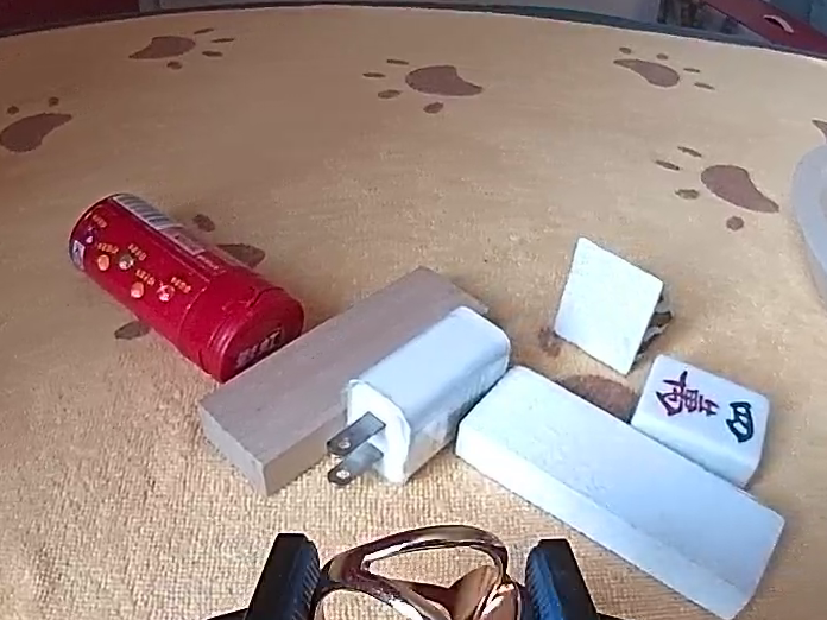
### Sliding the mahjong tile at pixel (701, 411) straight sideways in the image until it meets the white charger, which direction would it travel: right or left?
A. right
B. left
B. left

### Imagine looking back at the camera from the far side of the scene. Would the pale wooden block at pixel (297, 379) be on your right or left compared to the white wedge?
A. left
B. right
B. right

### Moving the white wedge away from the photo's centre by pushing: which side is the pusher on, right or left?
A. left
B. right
A. left

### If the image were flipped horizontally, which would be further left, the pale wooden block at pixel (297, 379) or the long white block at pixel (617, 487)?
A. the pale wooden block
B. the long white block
B. the long white block

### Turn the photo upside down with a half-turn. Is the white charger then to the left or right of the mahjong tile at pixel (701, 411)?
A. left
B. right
B. right

